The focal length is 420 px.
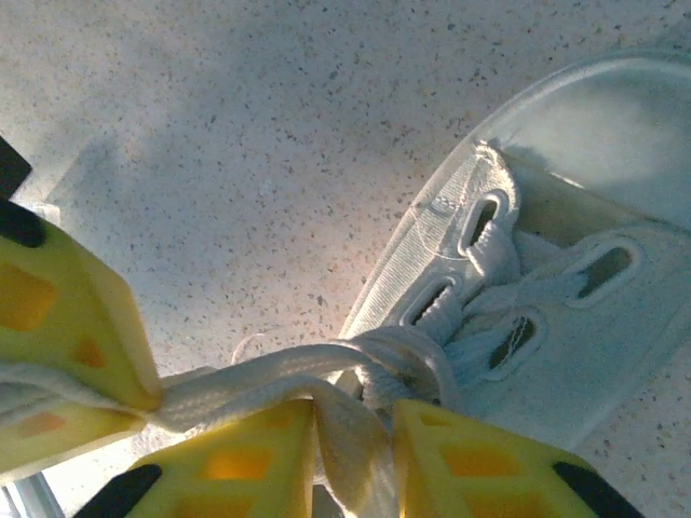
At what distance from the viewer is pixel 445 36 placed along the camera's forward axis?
0.194m

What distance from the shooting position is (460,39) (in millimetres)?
191

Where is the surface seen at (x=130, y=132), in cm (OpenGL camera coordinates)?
(-15.5, 9.4, -30.0)

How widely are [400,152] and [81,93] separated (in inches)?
11.18

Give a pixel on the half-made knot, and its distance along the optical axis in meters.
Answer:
(400, 356), 0.108 meters

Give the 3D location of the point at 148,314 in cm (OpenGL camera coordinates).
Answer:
(-13.0, -3.4, -27.6)

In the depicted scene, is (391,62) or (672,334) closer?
(672,334)

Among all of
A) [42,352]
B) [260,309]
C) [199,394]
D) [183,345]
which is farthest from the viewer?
[183,345]

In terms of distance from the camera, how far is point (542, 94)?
0.429 feet

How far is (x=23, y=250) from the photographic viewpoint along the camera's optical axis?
0.240 ft

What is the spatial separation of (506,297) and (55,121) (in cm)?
39.1

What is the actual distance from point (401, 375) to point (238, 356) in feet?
0.500

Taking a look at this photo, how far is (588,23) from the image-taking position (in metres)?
0.167

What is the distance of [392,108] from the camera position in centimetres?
20.5

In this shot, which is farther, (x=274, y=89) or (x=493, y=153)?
(x=274, y=89)

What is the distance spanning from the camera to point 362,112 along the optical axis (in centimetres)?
21.2

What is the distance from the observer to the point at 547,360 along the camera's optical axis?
4.55 inches

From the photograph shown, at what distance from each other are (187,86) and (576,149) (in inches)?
9.63
